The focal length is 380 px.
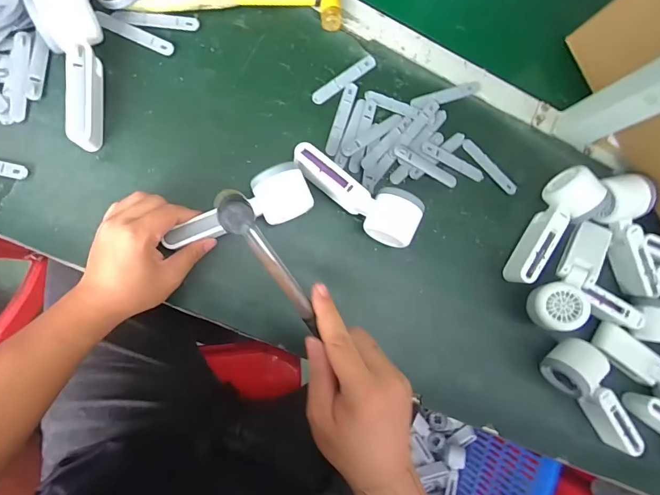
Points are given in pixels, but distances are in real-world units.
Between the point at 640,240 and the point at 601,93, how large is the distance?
0.198 m

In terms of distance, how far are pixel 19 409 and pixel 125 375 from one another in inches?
6.58

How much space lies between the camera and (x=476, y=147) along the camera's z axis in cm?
52.3

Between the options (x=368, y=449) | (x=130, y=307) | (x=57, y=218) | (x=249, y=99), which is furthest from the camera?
(x=249, y=99)

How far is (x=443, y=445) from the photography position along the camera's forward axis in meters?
1.156

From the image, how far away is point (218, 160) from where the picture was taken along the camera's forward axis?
1.475 ft

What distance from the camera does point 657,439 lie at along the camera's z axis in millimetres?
564

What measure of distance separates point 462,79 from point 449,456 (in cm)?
107.3

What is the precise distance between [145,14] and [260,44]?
0.445ft

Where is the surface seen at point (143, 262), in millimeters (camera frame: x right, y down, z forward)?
(-179, 15, 349)

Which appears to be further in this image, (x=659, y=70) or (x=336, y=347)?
(x=659, y=70)

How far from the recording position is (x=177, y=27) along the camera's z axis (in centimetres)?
44.9

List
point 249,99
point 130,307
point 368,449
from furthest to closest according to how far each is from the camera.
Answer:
point 249,99 → point 130,307 → point 368,449

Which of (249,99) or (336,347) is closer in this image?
(336,347)

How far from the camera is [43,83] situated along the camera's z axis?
1.353 feet

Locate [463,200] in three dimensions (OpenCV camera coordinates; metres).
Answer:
(0.177, -0.062, 0.516)

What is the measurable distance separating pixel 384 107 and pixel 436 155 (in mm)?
92

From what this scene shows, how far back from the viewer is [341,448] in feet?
0.968

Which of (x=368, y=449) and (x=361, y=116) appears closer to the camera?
(x=368, y=449)

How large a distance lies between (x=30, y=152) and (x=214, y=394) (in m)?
0.362

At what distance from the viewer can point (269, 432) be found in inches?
18.56

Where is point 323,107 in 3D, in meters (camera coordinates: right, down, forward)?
(-0.010, -0.176, 0.481)

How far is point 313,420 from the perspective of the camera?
0.300 m
